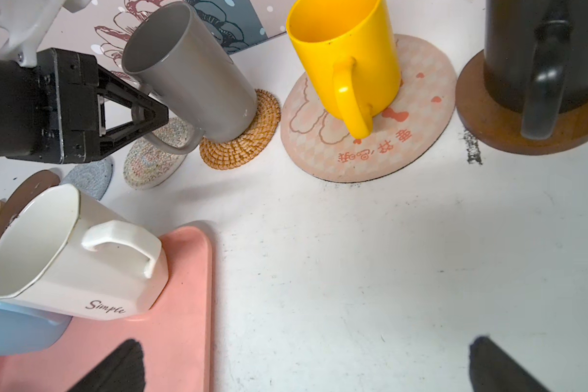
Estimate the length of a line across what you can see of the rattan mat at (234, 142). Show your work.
Actual span ≈ 10.3 cm
Edge pixels: (209, 166), (278, 103)
Apparent span = √((278 - 209)² + (166 - 103)²) = 93 px
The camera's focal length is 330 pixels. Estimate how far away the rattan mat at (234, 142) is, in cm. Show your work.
Distance from the camera = focal length · actual span / apparent span = 330 · 10.3 / 93 = 36.5 cm
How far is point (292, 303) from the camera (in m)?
0.258
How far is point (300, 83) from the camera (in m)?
0.383
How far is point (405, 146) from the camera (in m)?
0.284
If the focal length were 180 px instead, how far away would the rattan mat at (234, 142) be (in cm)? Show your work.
Distance from the camera = focal length · actual span / apparent span = 180 · 10.3 / 93 = 19.9 cm
